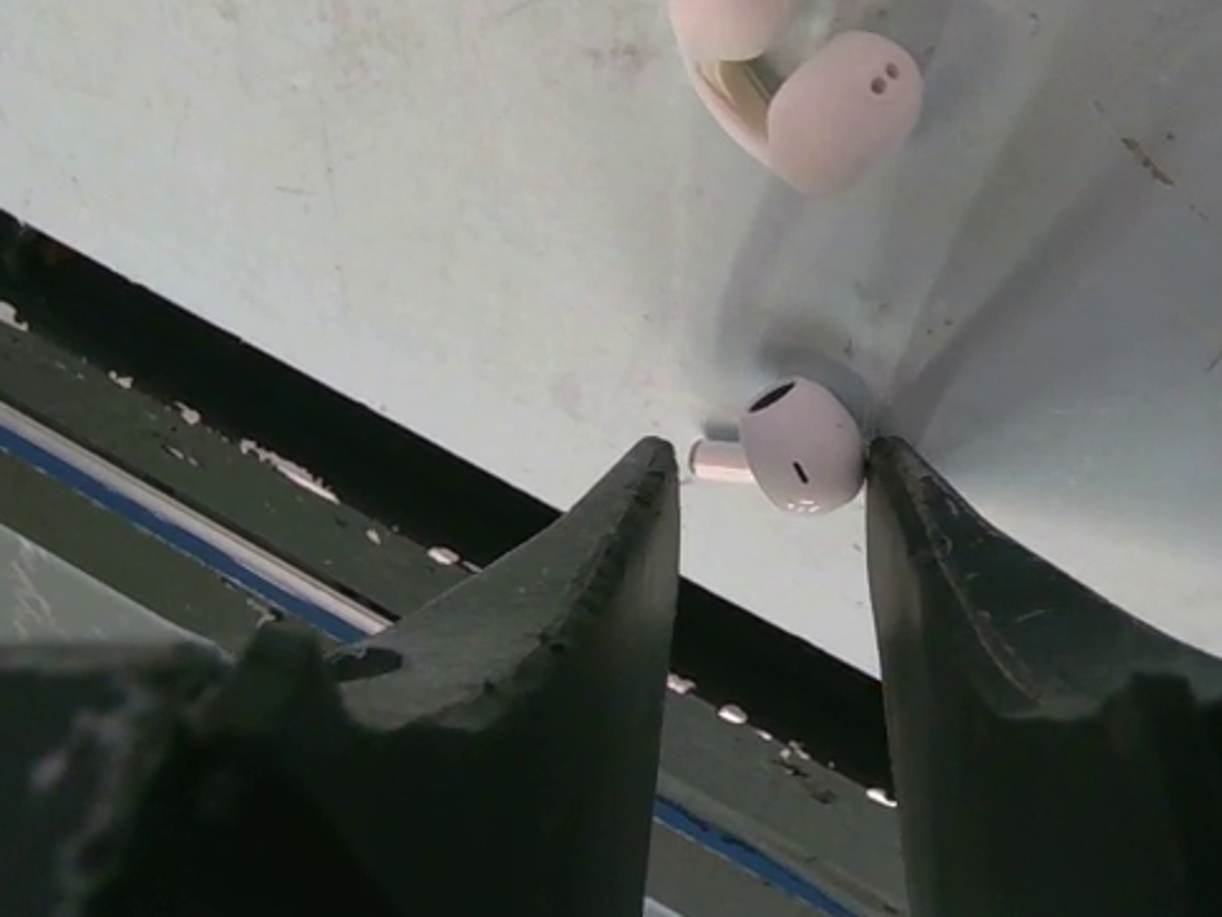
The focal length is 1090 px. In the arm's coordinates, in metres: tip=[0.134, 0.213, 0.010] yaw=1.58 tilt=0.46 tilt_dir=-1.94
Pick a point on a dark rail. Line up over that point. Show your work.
Dark rail: at (79, 401)
Going straight down, the gripper lands at: (769, 459)
Error right in the image: about -0.176 m
Error up in the image: about -0.059 m (as if seen from straight overhead; perspective puts the point's pixel above the landing spot)
Image right, in the arm's axes = (cos(yaw), sin(yaw)) = (cos(1.58), sin(1.58)) = (-0.009, 1.000)
Image up, in the arm's axes = (-sin(yaw), cos(yaw)) = (-1.000, -0.009)
Move = error right * image right + error up * image up = -0.176 * (-0.009, 1.000) + (-0.059) * (-1.000, -0.009) = (0.061, -0.175) m
Target = tip + move = (0.134, 0.213) + (0.061, -0.175) = (0.195, 0.038) m
Length of the move = sqrt(0.061^2 + (-0.175)^2) = 0.185 m
Already lined up (within 0.02 m)? 0.185 >= 0.02, so no
